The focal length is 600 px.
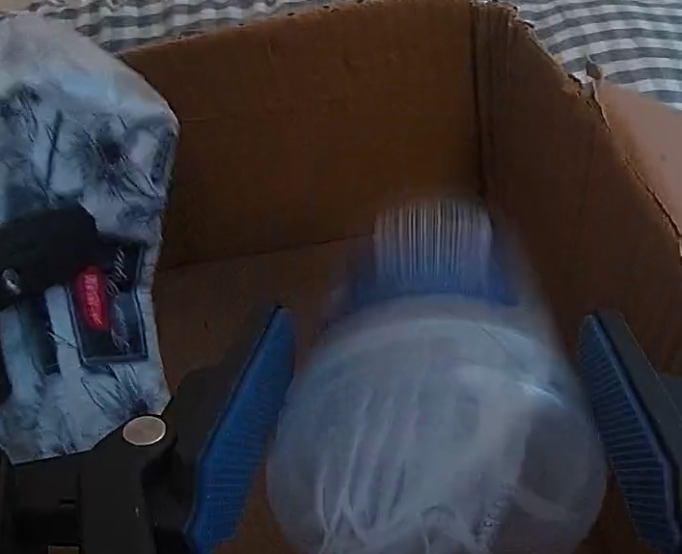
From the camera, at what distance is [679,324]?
12.8 centimetres

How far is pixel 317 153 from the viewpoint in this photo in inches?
11.89

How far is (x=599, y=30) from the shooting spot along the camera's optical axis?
1.054 feet

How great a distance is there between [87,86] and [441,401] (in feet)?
0.365

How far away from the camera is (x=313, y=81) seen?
26.9 cm

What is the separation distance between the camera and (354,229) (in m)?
0.346

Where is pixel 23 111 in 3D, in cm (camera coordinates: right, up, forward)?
(-7.8, 3.5, 12.6)

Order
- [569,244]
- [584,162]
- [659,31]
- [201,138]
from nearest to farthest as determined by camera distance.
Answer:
[584,162] < [569,244] < [201,138] < [659,31]

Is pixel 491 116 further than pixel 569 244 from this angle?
Yes

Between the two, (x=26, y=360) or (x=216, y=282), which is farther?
(x=216, y=282)

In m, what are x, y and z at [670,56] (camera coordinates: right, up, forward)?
(0.203, 0.132, 0.308)

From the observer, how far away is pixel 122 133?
0.143 m

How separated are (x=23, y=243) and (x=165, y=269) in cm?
23.7

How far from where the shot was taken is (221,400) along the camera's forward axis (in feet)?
0.299

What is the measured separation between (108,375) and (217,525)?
89mm

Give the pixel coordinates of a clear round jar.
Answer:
(439,442)

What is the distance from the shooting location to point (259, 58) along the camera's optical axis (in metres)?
0.258
